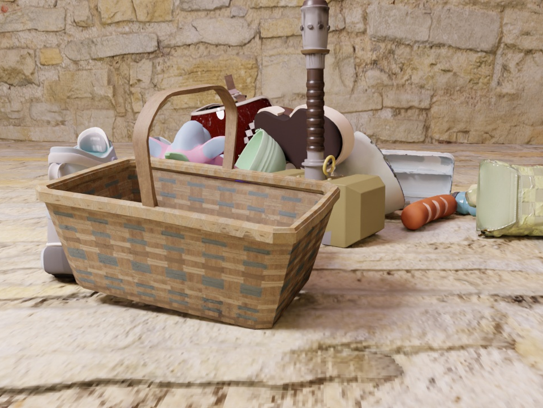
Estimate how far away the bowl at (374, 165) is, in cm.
89.1
